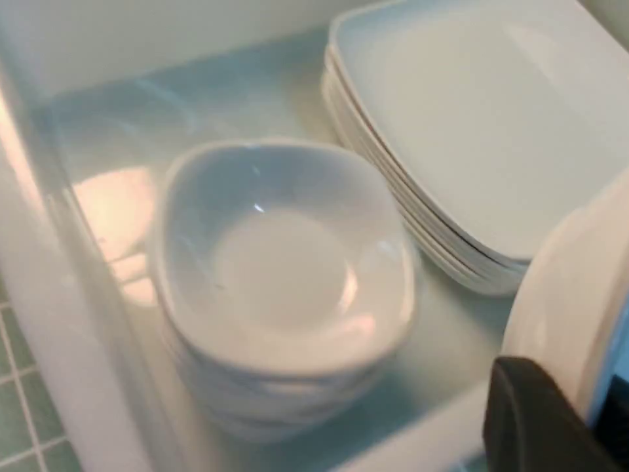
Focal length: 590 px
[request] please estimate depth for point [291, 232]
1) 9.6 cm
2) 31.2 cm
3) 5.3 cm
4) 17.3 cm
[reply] 2
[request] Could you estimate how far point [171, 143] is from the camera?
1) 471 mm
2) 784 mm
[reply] 1
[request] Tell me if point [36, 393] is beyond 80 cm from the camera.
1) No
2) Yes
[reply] 1
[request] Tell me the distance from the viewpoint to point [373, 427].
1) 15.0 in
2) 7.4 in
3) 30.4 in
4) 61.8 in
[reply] 1
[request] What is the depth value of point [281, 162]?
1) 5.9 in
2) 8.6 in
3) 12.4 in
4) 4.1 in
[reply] 3
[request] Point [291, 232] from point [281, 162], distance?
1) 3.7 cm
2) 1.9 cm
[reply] 1
